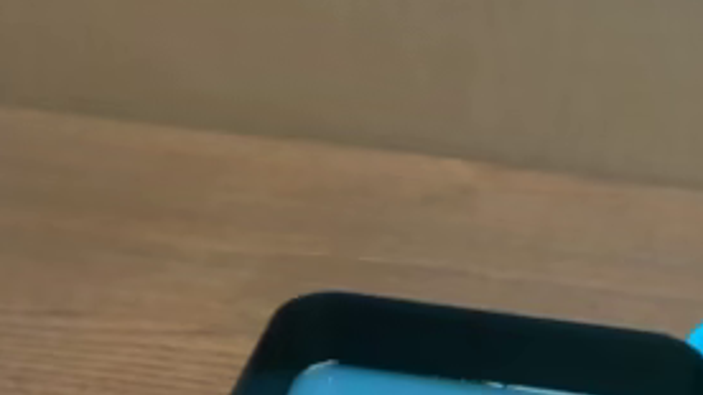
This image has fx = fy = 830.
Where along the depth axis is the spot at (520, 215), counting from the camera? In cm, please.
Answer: The spot at (520, 215) is at a depth of 53.3 cm.
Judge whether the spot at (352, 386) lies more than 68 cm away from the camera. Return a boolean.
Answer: False
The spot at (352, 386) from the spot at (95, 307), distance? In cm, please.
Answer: Taking depth into account, the spot at (352, 386) and the spot at (95, 307) are 14.8 cm apart.
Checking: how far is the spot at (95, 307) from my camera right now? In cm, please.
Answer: The distance between the lens and the spot at (95, 307) is 43.4 cm.
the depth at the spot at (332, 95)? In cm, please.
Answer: From the lens, the spot at (332, 95) is about 62.4 cm away.
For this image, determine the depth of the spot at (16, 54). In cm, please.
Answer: The distance between the lens and the spot at (16, 54) is 67.6 cm.
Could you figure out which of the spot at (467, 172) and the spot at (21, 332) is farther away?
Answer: Of the spot at (467, 172) and the spot at (21, 332), the one with the larger depth is the spot at (467, 172).
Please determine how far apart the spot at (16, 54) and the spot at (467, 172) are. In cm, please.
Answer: The actual distance between the spot at (16, 54) and the spot at (467, 172) is close to 35.5 cm.
